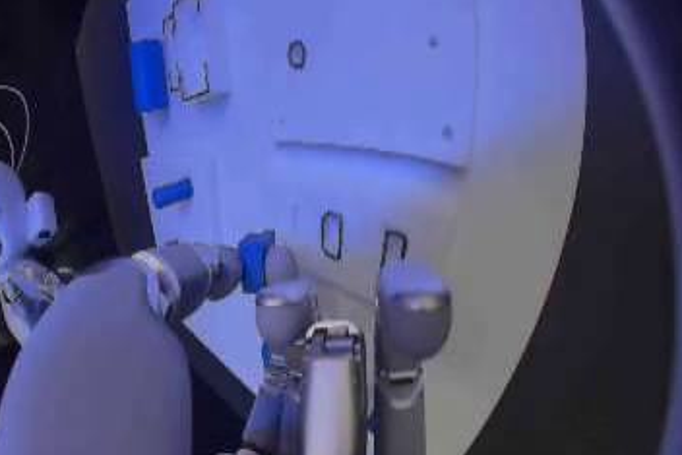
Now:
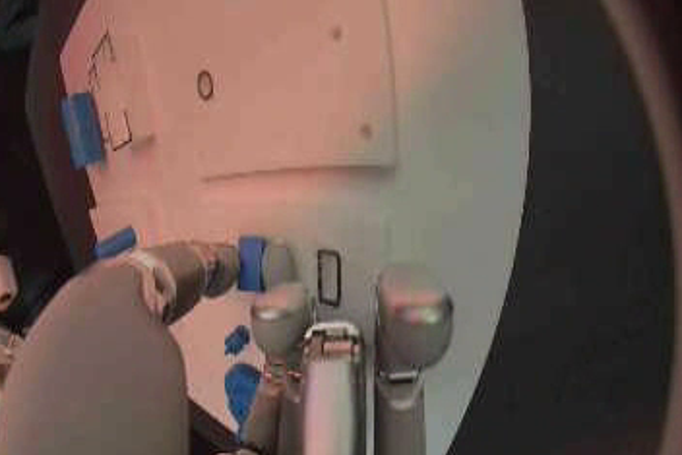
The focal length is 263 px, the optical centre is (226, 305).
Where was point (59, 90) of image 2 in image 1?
[122, 35]
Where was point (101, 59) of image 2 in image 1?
[183, 8]
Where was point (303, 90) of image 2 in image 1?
[394, 82]
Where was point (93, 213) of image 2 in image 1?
[145, 162]
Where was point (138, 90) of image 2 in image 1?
[220, 45]
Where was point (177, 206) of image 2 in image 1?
[244, 165]
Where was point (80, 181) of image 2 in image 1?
[134, 128]
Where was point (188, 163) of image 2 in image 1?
[264, 126]
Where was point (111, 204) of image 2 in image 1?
[168, 155]
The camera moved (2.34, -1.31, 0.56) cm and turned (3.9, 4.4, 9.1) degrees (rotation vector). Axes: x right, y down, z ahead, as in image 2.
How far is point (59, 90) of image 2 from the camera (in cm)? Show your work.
Match in image 1: (122, 35)
Lens distortion: too large to triangulate
Estimated depth: about 28.2 cm
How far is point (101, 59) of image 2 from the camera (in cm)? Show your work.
Match in image 1: (183, 8)
Lens distortion: too large to triangulate
Estimated depth: about 15.3 cm
